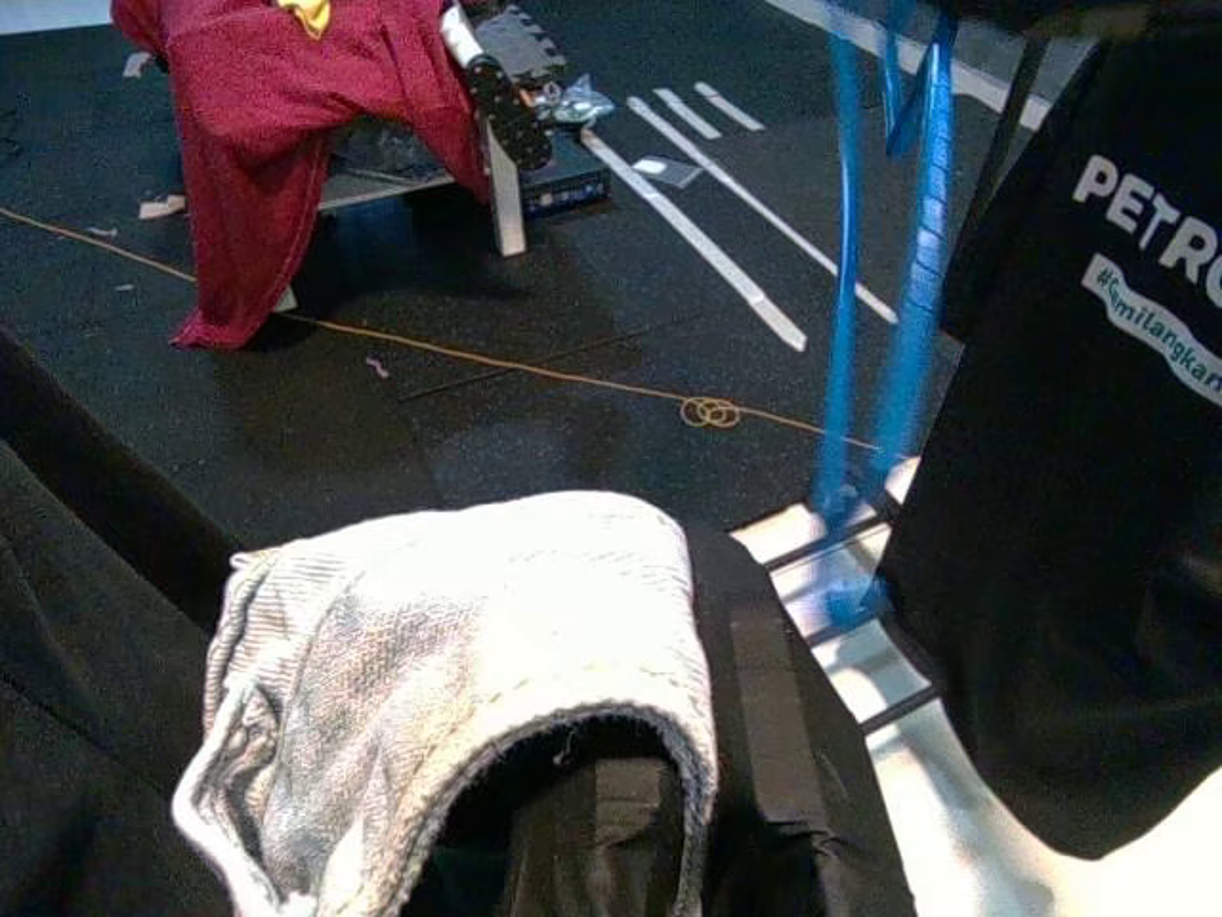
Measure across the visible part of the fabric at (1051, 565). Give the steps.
Real size ≈ 64.7 cm
Edges: (1051, 119), (1051, 845)
Size in the image = 845 - 119 = 726 px
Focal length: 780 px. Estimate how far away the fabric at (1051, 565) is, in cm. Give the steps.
Distance from the camera = focal length * real size / size in the image = 780 * 64.7 / 726 = 69.5 cm
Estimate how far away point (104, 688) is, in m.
0.26
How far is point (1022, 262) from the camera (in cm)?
63.7
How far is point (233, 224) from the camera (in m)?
1.12
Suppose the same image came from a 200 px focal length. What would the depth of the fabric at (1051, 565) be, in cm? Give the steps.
Distance from the camera = focal length * real size / size in the image = 200 * 64.7 / 726 = 17.8 cm
